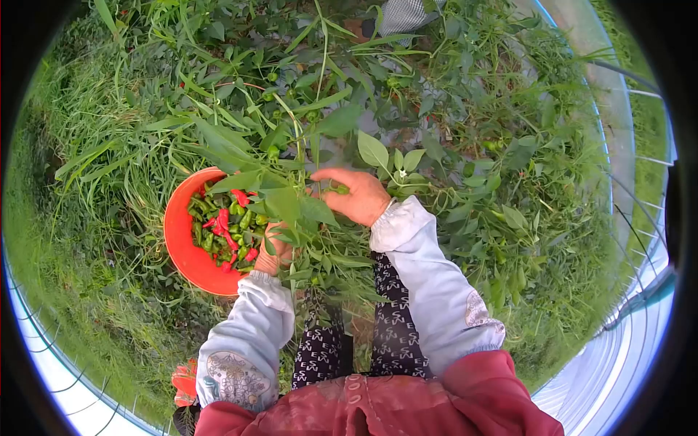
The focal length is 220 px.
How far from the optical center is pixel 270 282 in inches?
13.20

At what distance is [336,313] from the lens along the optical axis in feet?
1.808

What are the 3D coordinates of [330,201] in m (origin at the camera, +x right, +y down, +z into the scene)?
(-0.017, -0.022, 0.317)

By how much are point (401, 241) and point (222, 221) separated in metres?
0.439

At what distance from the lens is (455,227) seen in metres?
0.405

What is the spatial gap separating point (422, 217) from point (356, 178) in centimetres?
10.5

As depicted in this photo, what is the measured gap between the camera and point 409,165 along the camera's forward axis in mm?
347

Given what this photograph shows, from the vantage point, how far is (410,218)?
27.7cm

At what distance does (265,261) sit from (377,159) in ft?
0.813

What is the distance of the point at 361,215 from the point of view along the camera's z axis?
1.007ft

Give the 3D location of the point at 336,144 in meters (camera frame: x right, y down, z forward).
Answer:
(-0.021, -0.231, 0.695)

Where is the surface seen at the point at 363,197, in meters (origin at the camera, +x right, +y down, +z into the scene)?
(0.028, -0.026, 0.304)

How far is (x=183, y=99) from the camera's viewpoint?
34.5 cm

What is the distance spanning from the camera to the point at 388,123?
53.0 cm

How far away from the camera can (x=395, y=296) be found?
0.427m
